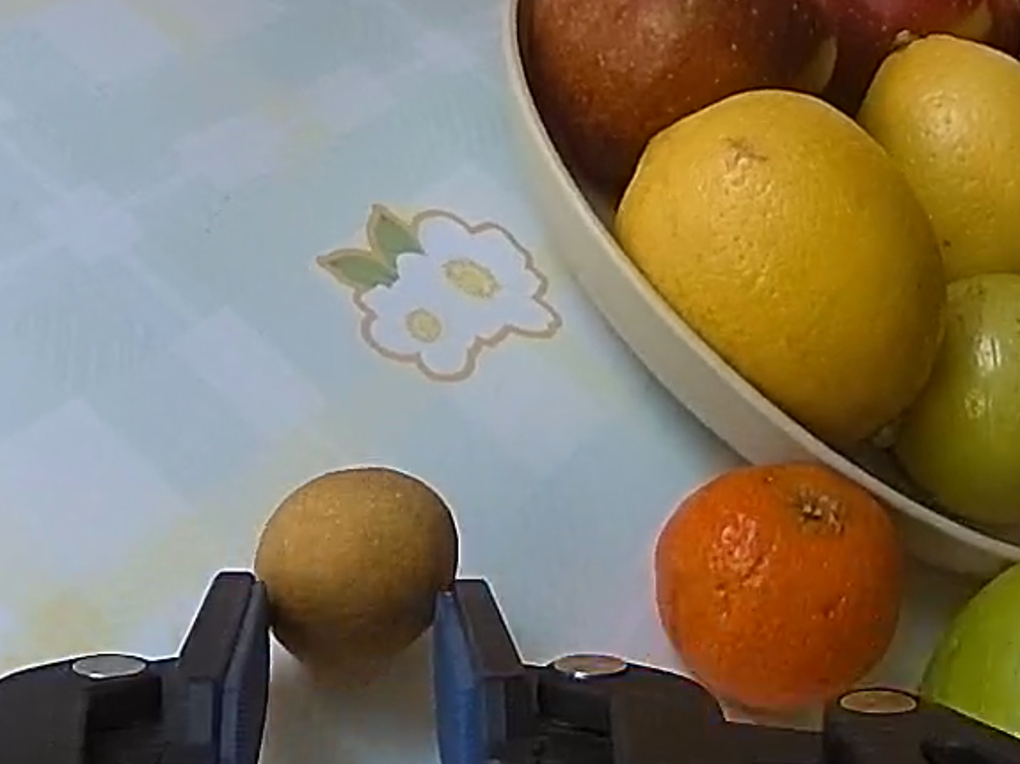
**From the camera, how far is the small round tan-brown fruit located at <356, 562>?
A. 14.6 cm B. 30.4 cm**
A

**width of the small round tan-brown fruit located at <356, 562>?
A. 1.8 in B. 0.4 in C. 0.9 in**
C

